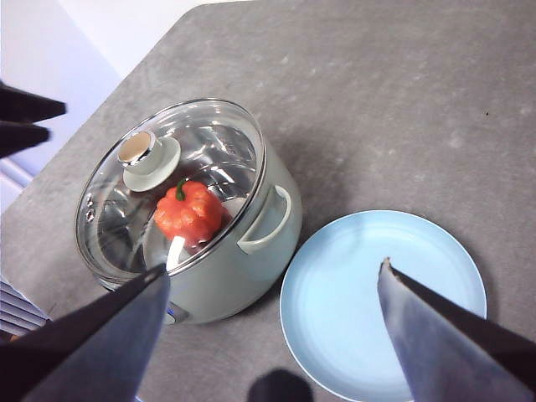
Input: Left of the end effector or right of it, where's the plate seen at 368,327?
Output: The answer is right.
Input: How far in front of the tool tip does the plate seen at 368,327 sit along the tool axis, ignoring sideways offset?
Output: 0.196 m in the pointing direction.
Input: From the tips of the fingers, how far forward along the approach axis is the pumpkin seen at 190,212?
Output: 0.281 m from the fingertips.
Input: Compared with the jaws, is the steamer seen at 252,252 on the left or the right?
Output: Looks like left.
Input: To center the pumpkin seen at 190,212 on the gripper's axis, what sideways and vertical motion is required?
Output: Shift 0.095 m left and 0.096 m down.
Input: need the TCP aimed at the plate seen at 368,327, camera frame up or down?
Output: Down in the wrist-cam view.
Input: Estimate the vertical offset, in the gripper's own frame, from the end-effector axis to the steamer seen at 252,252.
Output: Move the gripper 0.110 m down.
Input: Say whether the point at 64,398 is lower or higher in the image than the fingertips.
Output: The point at 64,398 is lower in the image.
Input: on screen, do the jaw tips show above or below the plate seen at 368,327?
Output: The jaw tips appear above the plate seen at 368,327 in the picture.
